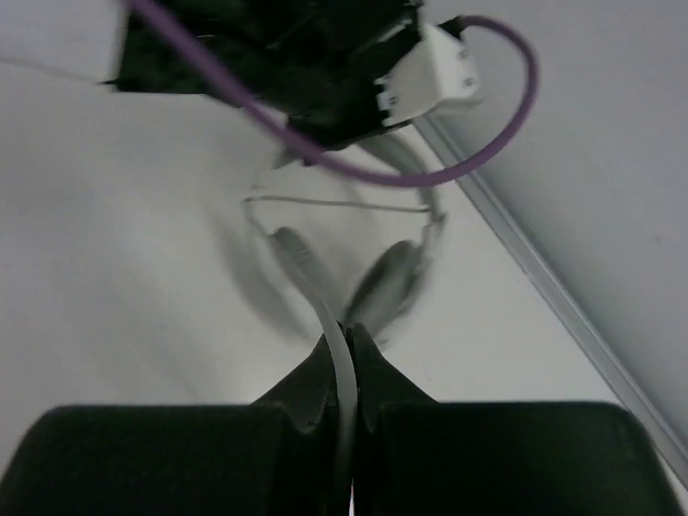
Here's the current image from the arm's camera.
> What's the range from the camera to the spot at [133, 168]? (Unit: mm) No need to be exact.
About 514 mm.
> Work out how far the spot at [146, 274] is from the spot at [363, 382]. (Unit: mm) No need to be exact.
About 453 mm.
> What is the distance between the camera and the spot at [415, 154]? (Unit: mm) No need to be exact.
About 407 mm.
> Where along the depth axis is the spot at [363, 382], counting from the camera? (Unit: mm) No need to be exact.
About 90 mm.
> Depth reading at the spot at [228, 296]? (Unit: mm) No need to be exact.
About 499 mm.
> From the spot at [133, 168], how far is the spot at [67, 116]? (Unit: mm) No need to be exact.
About 97 mm.
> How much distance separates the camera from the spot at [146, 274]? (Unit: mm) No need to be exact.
About 483 mm.
